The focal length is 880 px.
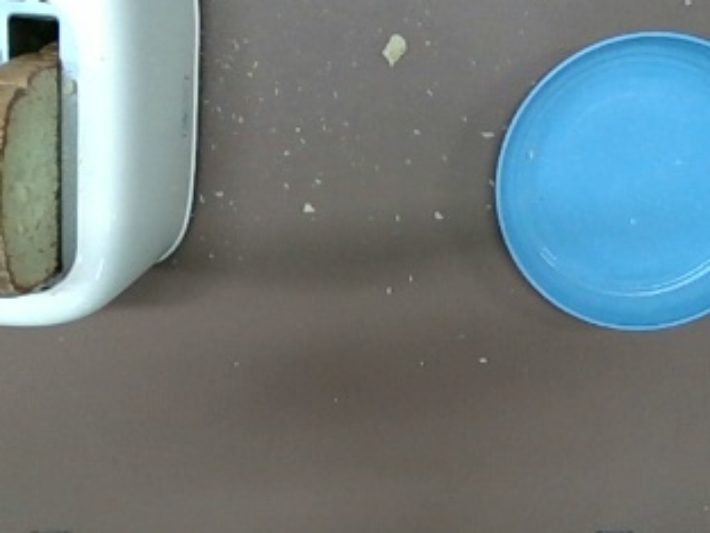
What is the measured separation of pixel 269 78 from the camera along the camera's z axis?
0.58 m

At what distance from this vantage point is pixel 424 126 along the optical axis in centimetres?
58.8

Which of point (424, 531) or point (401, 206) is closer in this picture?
point (401, 206)

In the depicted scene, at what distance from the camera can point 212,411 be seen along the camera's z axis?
0.65 metres

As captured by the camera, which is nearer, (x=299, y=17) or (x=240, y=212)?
(x=299, y=17)

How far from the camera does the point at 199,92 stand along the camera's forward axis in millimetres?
589

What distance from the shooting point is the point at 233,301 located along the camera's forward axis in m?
0.63

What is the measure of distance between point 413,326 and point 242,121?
185mm

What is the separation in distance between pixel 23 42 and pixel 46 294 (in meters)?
0.13

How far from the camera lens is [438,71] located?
578 mm

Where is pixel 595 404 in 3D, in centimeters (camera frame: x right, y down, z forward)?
(17.3, 9.9, 63.5)

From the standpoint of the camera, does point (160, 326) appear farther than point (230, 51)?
Yes

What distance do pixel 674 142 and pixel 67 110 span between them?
383mm

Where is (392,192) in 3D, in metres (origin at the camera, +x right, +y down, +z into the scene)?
(0.026, -0.051, 0.601)

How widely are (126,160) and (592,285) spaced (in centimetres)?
32.9

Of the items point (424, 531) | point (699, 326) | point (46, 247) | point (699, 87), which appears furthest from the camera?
point (424, 531)

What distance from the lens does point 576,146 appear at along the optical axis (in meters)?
0.58

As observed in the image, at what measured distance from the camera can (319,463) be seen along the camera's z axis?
2.161 ft

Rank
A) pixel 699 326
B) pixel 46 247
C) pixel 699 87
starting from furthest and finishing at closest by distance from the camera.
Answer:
pixel 699 326
pixel 699 87
pixel 46 247

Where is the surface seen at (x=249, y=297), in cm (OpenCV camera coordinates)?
(-7.4, 2.1, 62.7)

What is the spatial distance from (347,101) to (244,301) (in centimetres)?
15.8

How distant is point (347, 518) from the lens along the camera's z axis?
66.9 centimetres

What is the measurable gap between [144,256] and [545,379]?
30.0 centimetres
